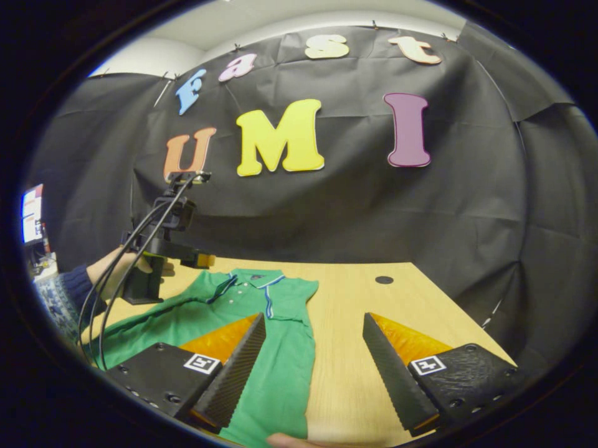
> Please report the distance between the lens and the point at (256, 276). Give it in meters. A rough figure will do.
0.55
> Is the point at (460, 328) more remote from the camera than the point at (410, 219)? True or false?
False
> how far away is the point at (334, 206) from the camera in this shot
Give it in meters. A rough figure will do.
0.65
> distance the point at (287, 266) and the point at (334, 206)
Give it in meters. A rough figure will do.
0.27
